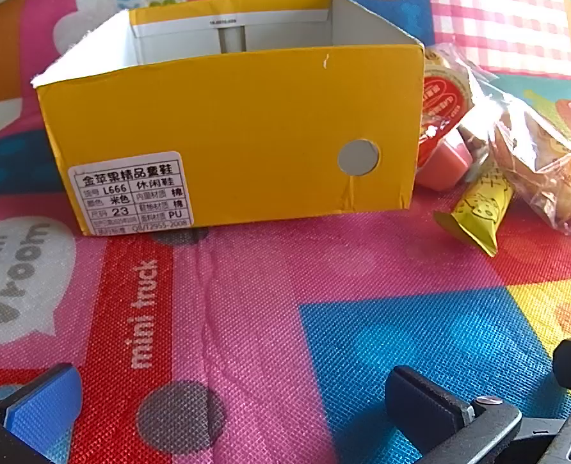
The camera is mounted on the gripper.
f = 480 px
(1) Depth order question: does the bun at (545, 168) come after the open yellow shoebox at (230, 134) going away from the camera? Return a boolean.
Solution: True
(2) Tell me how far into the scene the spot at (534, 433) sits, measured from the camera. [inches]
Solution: 3.4 in.
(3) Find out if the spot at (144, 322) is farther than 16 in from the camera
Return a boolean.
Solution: False
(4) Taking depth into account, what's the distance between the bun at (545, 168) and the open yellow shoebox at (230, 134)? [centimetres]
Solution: 15.9 cm.
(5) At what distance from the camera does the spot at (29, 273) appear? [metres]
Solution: 0.187 m.
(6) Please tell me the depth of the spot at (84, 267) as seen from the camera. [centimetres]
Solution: 19.5 cm.
